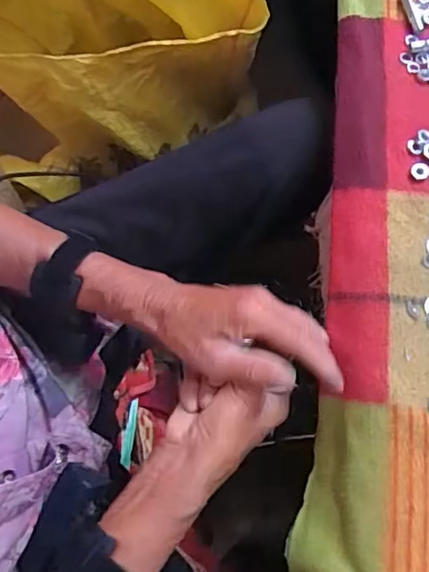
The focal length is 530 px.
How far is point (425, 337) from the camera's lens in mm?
391

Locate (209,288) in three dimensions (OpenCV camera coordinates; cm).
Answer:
(-0.3, 0.1, 39.5)

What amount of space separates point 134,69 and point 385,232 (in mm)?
320

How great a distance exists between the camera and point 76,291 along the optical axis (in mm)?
406

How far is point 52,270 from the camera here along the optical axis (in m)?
0.402

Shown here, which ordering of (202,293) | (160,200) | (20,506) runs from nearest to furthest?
(20,506), (202,293), (160,200)

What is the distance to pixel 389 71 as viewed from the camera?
17.59 inches

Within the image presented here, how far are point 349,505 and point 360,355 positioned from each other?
10.9cm

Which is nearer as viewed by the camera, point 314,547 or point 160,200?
point 314,547

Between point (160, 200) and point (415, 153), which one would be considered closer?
point (415, 153)

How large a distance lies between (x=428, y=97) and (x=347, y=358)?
0.782ft

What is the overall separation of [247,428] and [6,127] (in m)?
0.602

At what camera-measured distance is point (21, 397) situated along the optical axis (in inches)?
15.53

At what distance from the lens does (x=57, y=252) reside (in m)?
0.407

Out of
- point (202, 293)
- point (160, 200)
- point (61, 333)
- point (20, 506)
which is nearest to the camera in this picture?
point (20, 506)

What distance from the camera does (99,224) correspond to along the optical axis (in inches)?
20.37

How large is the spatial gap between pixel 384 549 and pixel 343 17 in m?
0.451

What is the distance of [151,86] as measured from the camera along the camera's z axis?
1.917 feet

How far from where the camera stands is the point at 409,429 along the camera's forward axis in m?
0.378

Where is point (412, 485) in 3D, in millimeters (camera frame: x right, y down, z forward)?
(141, 141, 372)

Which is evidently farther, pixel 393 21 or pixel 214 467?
pixel 393 21

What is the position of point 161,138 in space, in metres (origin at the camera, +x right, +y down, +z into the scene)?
(-0.063, -0.182, 0.651)

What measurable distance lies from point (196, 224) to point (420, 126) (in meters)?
0.222
